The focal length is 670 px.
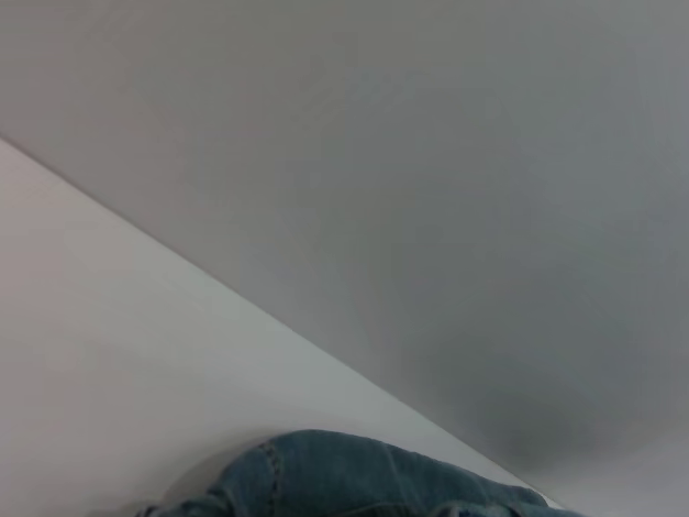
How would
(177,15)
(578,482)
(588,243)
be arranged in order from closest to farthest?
(177,15)
(588,243)
(578,482)

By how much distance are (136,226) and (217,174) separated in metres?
0.058

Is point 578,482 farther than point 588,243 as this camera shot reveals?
Yes

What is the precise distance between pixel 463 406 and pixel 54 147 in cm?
35.5

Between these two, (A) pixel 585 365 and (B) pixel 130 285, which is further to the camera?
(A) pixel 585 365

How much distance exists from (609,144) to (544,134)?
0.127 ft

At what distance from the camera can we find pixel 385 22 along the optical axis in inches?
11.84

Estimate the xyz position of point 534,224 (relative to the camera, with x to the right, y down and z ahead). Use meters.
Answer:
(0.112, -0.020, 0.398)

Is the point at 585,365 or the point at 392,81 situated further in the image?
the point at 585,365

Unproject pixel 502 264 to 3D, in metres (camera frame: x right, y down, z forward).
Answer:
(0.098, 0.004, 0.419)

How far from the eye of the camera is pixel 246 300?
0.419m

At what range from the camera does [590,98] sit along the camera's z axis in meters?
0.341

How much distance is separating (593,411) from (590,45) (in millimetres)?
341

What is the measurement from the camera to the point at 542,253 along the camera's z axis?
41.7 centimetres

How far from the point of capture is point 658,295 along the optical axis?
46.0 cm

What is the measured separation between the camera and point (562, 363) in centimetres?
50.5

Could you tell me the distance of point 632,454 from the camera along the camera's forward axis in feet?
2.043

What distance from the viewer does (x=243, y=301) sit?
416mm

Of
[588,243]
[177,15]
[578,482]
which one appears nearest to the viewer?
[177,15]

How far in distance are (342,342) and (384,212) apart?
0.387 ft

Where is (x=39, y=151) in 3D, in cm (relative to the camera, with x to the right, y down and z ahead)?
(-14.9, -5.2, 32.9)

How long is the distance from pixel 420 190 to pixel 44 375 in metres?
0.209

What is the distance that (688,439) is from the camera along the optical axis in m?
0.616
